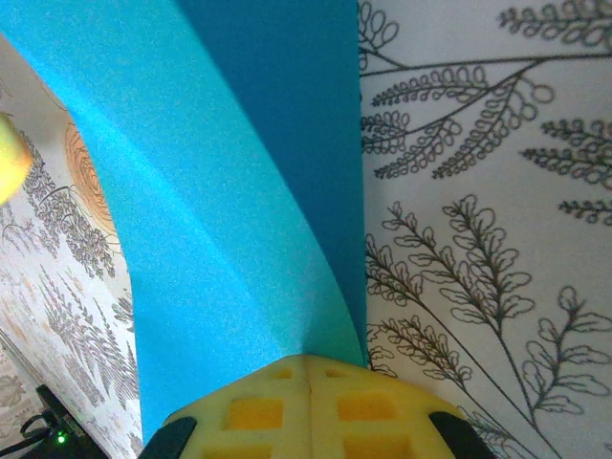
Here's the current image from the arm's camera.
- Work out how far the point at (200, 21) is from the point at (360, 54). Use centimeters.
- About 3.3 cm.
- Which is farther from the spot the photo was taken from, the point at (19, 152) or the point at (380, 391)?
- The point at (19, 152).
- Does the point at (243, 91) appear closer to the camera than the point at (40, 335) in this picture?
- Yep.
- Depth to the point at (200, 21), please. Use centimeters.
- About 6.7 cm.
